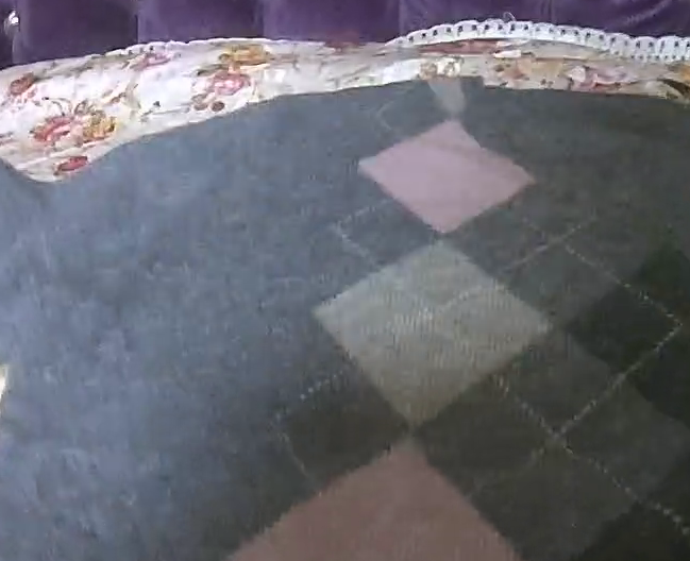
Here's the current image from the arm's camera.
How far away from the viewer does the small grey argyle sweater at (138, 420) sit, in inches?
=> About 7.5 inches from the camera.
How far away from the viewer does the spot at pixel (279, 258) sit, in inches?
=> About 9.8 inches from the camera.
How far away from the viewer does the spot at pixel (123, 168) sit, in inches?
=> About 12.4 inches from the camera.
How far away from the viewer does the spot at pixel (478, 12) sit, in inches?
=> About 18.8 inches from the camera.
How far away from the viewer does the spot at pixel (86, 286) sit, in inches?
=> About 9.7 inches from the camera.
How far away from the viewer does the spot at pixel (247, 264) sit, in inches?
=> About 9.8 inches from the camera.
